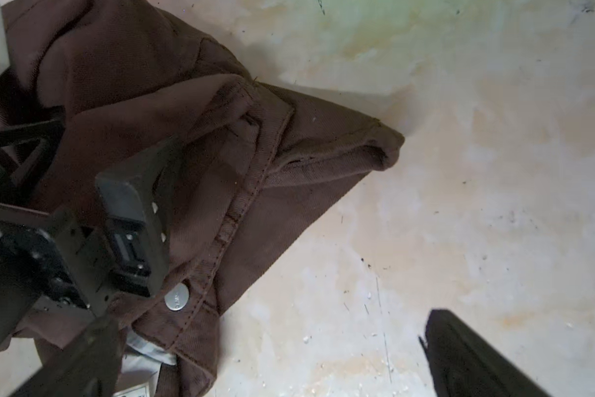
Pushing the silver button at (178,300) from its left side in the image, would it travel toward the edge or the middle of the photo? Format: JSON
Answer: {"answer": "the middle"}
Of the left or right border of the picture, which does the silver button at (178,300) sit away from? Format: JSON
Answer: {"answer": "right"}
